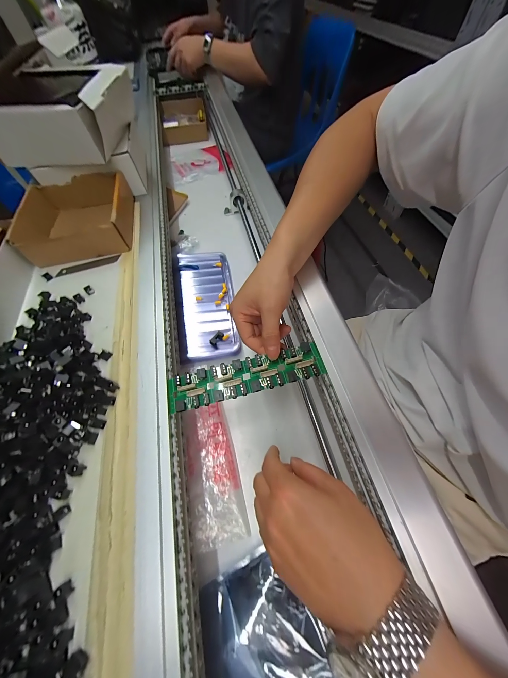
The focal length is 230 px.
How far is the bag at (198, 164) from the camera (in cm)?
72.3
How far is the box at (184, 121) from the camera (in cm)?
82.1
